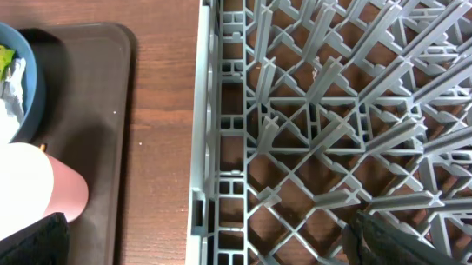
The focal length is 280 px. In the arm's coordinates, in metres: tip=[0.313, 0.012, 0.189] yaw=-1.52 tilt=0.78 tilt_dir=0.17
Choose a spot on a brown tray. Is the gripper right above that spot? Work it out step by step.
Brown tray: pixel (82, 51)
Where the gripper would land: (224, 235)
Offset right in the picture ≈ -0.178 m
Offset up in the picture ≈ 0.218 m
Picture right, in the arm's axes = (cos(yaw), sin(yaw)) = (cos(-1.52), sin(-1.52)) = (0.051, -0.999)
Picture up, in the arm's axes = (-sin(yaw), cos(yaw)) = (0.999, 0.051)
Move = offset right · picture right + offset up · picture up = -0.178 · (0.051, -0.999) + 0.218 · (0.999, 0.051) = (0.209, 0.189) m
Target = tip + move = (0.313, 0.012) + (0.209, 0.189) = (0.522, 0.201) m
Distance to move = √(0.209² + 0.189²) = 0.282 m
Lined up (within 0.02 m)? 0.282 ≥ 0.02, so no
